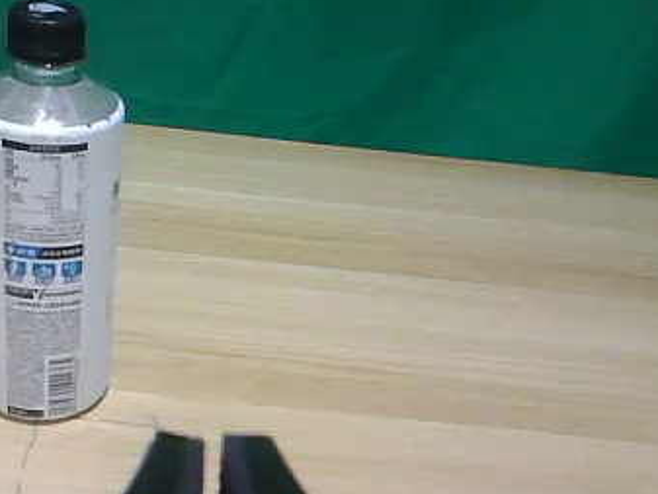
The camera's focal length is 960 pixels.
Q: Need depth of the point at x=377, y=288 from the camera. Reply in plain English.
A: Its depth is about 59.5 cm.
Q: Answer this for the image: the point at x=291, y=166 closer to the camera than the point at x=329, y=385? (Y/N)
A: N
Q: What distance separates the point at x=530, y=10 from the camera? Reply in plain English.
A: 97.1 cm.
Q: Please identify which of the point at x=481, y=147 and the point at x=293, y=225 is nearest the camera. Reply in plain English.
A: The point at x=293, y=225.
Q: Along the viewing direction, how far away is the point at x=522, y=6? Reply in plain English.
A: Depth: 96.9 cm.
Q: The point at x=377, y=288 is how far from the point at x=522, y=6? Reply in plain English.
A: Roughly 47.7 cm.
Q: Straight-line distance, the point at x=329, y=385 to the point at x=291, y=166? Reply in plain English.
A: roughly 26.2 cm
